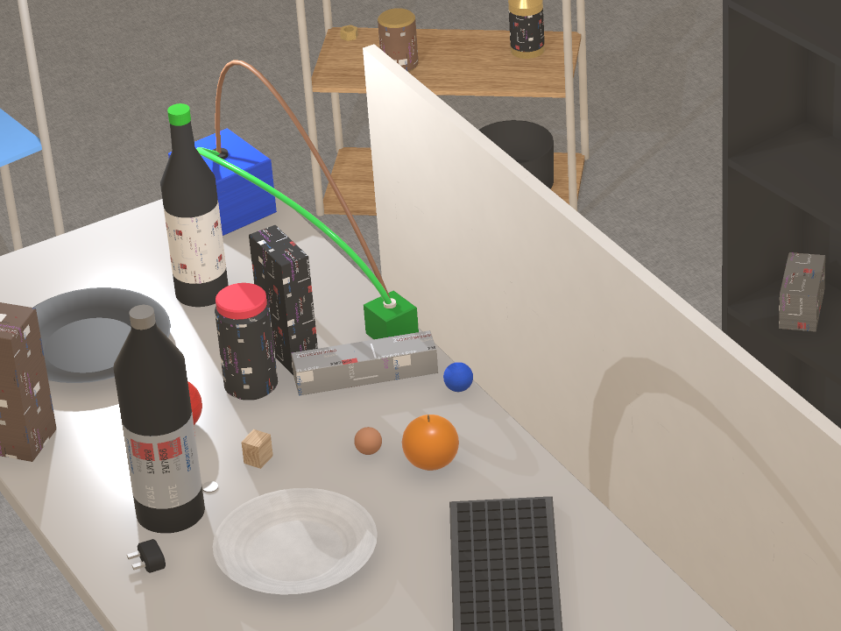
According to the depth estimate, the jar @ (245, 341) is 3.64 m from the camera.
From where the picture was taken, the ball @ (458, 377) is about 3.67 m away.
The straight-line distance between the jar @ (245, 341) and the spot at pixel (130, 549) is 0.34 m.
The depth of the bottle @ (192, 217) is 3.81 m.
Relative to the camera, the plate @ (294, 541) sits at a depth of 3.46 m.
